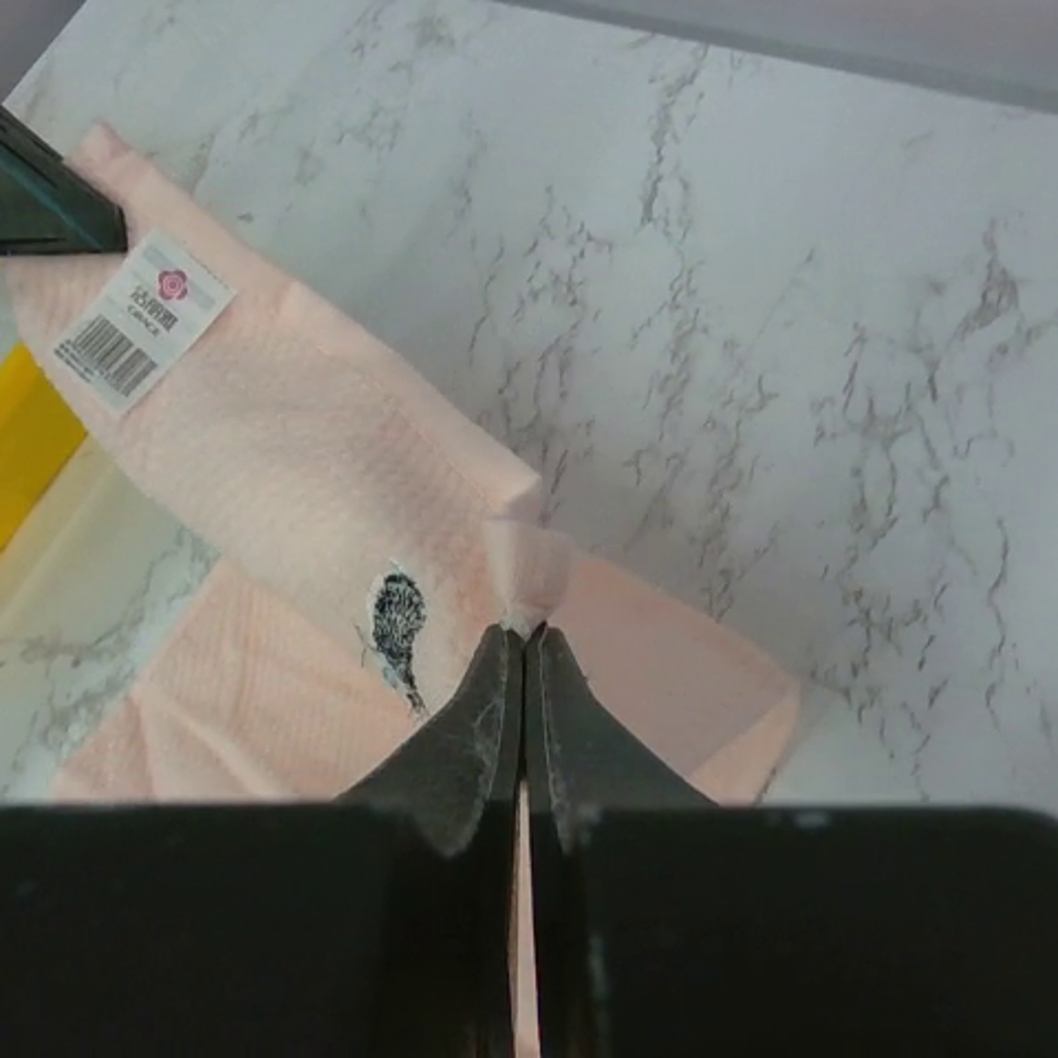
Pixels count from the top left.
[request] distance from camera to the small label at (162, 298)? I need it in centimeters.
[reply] 24.4 cm
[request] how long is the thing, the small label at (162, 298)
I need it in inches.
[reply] 1.8 in
